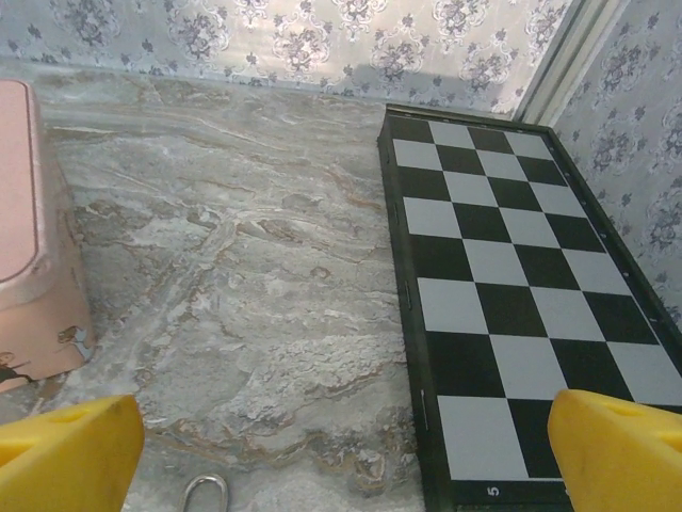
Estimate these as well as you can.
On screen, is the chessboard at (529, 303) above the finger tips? Yes.
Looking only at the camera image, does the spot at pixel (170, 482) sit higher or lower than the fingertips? Lower.
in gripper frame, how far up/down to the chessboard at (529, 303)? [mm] Down 72mm.
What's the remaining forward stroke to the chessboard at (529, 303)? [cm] Approx. 16.4cm.
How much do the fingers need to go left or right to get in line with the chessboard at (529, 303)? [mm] Right 122mm.
